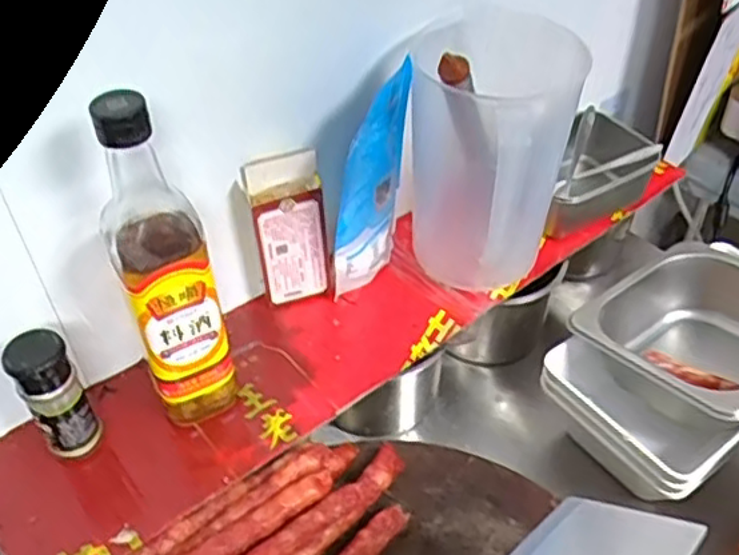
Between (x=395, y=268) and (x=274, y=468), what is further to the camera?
(x=395, y=268)

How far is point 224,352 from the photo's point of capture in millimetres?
567

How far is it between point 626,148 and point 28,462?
2.011 ft

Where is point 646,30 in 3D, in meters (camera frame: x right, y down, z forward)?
(0.304, -0.272, 0.840)

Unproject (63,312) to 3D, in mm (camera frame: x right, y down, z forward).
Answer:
(-225, 26, 562)

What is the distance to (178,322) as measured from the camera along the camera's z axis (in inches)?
20.10

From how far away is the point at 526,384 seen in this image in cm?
78.6

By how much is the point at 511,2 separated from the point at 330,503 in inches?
29.03

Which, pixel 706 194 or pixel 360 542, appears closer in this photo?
pixel 360 542

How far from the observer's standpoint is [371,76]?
0.643 meters

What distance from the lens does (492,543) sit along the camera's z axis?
54.2 centimetres

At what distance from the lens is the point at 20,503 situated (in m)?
0.547

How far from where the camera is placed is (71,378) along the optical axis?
0.533 metres

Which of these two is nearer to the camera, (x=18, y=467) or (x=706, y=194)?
(x=18, y=467)

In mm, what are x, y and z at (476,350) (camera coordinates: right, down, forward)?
(105, 71, 751)

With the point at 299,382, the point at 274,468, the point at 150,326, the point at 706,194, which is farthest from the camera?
the point at 706,194

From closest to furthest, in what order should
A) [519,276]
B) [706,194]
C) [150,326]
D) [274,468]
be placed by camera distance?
[150,326] → [274,468] → [519,276] → [706,194]

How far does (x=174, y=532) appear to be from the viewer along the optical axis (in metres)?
0.536

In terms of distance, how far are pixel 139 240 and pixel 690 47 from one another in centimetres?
64.9

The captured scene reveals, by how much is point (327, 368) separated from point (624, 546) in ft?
1.025

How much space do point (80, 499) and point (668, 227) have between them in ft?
3.176

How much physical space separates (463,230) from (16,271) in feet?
1.153

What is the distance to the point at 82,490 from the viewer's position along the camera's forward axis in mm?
598
